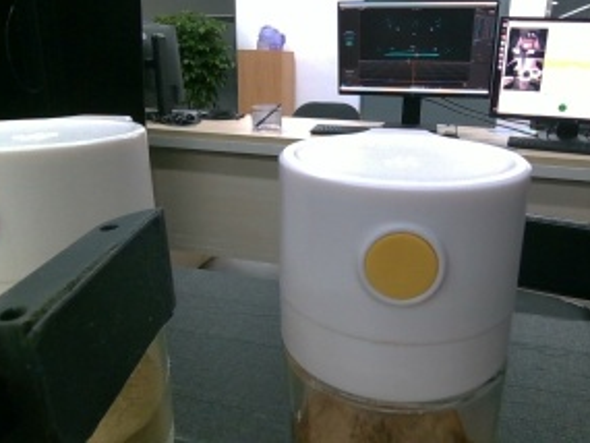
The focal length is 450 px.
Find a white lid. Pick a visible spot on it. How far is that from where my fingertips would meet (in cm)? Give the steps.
Where the fingertips would meet: pixel (384, 218), depth ≈ 11.2 cm
White lid: pixel (404, 257), depth ≈ 8.5 cm
Forward = object depth − fingertip depth = 8.5 − 11.2 = -2.7 cm
Right of the fingertips ≈ 0.2 cm
Down from the fingertips ≈ 0.6 cm
Total distance = √(forward² + right² + down²) = √((-2.7)² + 0.2² + 0.6²) = 2.8 cm
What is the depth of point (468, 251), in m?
0.087
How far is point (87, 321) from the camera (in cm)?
6.6
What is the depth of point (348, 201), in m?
0.085
